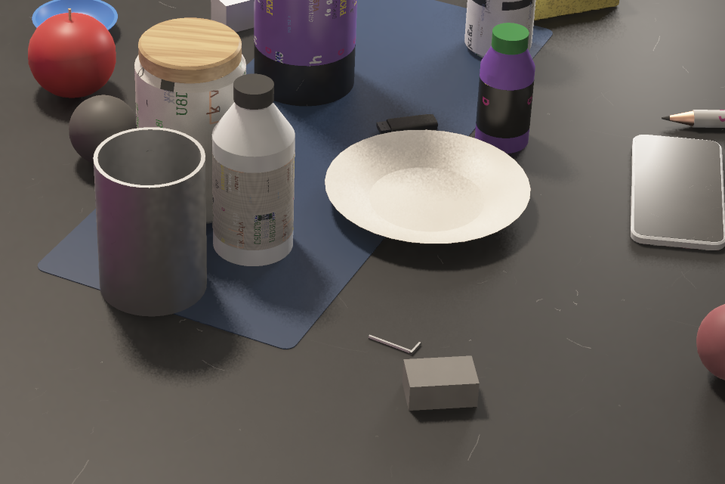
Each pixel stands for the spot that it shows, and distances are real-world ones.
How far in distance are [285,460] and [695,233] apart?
41.6cm

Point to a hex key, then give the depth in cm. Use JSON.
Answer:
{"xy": [395, 345], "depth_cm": 150.9}

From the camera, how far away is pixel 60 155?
1706 mm

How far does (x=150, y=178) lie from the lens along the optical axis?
155.3cm

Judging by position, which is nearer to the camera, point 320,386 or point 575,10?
point 320,386

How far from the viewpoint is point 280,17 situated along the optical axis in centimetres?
173.6

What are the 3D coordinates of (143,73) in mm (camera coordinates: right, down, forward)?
(-166, -127, 1568)

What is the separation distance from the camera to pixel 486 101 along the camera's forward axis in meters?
1.710

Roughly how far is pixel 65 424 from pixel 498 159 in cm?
45.5

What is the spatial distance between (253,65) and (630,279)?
0.431 metres

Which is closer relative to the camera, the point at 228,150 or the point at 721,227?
the point at 228,150

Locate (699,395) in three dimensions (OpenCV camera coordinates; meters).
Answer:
(0.241, 0.109, 1.478)

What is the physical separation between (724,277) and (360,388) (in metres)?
0.317

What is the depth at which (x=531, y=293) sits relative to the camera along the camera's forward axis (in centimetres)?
157.2

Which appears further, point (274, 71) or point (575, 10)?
point (575, 10)

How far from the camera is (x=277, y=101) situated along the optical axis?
1.785 metres

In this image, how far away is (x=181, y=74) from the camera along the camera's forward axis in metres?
1.547

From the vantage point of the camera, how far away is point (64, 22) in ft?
5.736

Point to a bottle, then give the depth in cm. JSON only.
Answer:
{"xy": [253, 177], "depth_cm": 153.9}
